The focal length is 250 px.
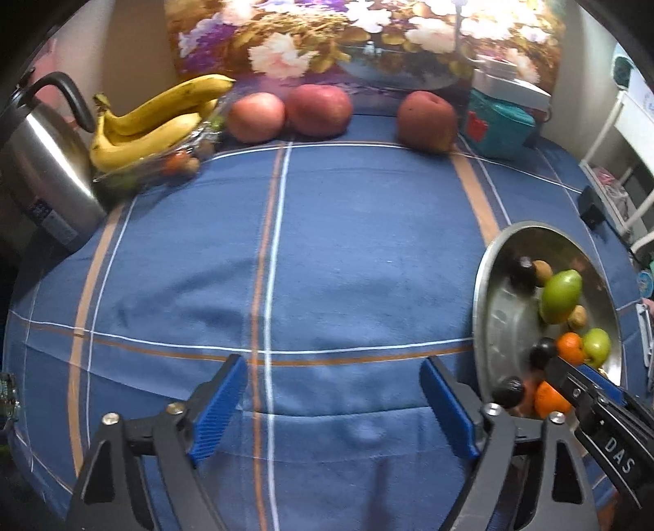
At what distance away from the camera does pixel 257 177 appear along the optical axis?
0.774 ft

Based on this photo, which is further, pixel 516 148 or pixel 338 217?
pixel 516 148

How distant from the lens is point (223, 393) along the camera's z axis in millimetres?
79

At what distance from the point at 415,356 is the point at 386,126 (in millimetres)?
286

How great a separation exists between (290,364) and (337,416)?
47mm

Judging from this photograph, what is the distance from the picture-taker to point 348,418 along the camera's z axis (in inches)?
5.90

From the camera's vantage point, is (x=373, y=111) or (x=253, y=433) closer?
(x=253, y=433)

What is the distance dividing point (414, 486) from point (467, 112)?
42.6 centimetres

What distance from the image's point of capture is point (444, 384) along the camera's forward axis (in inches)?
3.34

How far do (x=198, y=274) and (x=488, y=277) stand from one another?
0.751 feet

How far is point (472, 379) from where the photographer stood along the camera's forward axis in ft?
0.514

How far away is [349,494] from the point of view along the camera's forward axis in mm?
127

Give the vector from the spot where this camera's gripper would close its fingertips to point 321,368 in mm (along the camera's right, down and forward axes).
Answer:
(-6, 20, 33)

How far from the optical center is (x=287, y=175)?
0.235 metres

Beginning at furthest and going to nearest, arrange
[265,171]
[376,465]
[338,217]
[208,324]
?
[265,171] → [338,217] → [208,324] → [376,465]

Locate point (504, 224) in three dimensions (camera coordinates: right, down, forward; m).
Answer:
(0.183, -0.066, 0.213)

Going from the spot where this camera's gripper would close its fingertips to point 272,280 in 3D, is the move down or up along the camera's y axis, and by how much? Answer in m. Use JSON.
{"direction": "up", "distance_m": 0.040}

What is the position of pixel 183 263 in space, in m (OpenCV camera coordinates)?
(-0.133, -0.022, 0.197)

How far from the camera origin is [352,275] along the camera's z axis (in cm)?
19.0

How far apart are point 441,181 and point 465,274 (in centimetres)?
11.0

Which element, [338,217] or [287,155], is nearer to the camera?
[338,217]

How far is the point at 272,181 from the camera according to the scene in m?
0.233

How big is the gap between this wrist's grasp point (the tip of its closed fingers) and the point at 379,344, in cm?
5.2

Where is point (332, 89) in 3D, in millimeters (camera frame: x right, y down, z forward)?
(2, -231, 226)

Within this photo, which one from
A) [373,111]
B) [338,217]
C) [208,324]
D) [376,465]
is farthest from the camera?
[373,111]

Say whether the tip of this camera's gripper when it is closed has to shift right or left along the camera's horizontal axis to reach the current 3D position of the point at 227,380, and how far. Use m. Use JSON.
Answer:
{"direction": "left", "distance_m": 0.039}

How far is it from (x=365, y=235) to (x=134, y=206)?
282mm
